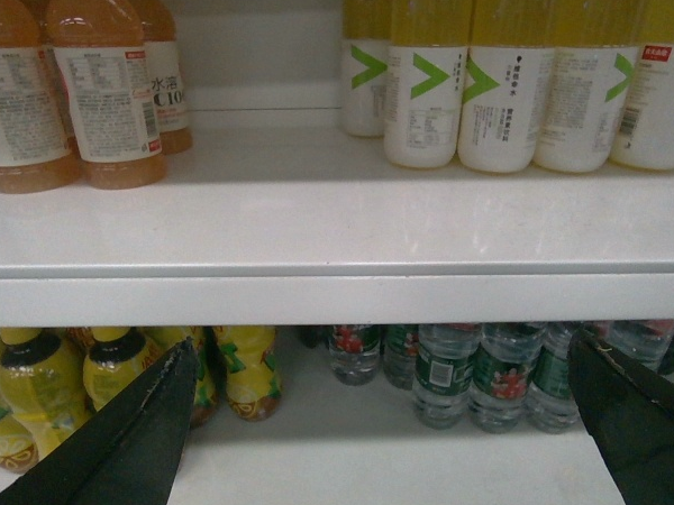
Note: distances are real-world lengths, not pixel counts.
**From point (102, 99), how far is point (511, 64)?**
30.5 centimetres

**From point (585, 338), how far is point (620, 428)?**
1.8 centimetres

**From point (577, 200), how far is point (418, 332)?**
23.8 centimetres

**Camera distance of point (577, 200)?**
34.4 centimetres

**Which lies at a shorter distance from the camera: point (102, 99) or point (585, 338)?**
point (585, 338)

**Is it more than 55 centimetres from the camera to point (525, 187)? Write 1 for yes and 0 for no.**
0

